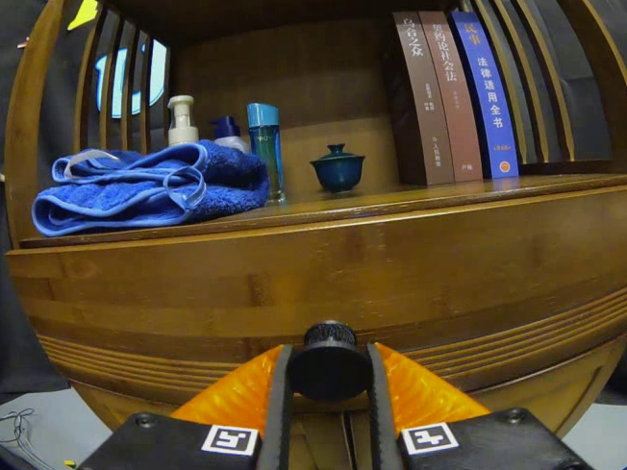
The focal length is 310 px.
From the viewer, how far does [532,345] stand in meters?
0.158

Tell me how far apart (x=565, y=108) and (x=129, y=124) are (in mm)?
547

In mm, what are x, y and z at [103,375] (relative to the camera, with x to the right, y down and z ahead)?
(-166, 128, 181)

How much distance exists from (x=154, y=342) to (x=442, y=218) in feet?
0.626

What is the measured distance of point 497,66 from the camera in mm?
292

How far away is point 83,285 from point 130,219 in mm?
63

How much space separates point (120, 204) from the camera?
178mm

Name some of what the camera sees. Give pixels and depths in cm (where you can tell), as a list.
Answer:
- round black knob [329, 359]: 12.4 cm
- small lidded teal cup [338, 167]: 39.2 cm
- wooden countertop [383, 198]
- folded blue towel [151, 185]: 18.6 cm
- tall blue bottle [265, 138]: 37.2 cm
- white pump bottle [181, 119]: 38.2 cm

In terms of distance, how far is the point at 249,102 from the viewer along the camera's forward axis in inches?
19.25

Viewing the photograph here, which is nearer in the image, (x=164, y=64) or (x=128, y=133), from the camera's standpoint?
(x=128, y=133)

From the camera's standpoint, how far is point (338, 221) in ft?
0.532

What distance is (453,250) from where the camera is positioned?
0.509ft

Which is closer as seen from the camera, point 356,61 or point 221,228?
point 221,228

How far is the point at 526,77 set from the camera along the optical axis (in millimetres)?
265

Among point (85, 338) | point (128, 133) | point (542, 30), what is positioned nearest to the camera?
point (85, 338)

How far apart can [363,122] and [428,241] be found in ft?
1.301

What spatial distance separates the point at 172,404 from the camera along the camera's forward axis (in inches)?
6.91

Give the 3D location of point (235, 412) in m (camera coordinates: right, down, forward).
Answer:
(-0.027, 0.068, 0.087)
